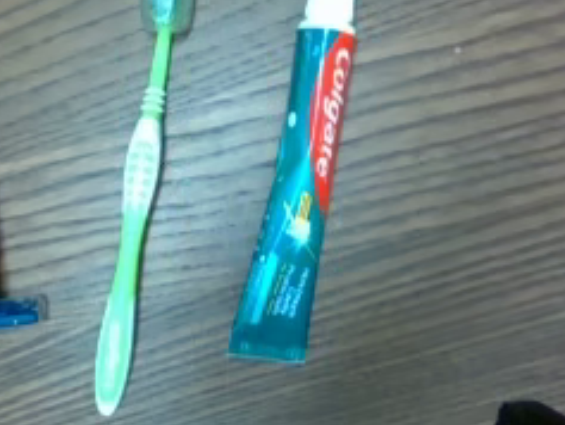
**What's the distance from my viewpoint to the surface at (141, 256)?**
Roughly 31 centimeters

**Can you tell how far the surface at (554, 321) is from the camera?**
Roughly 31 centimeters

**How far from the camera would you say the surface at (494, 268) is?**
Roughly 31 centimeters

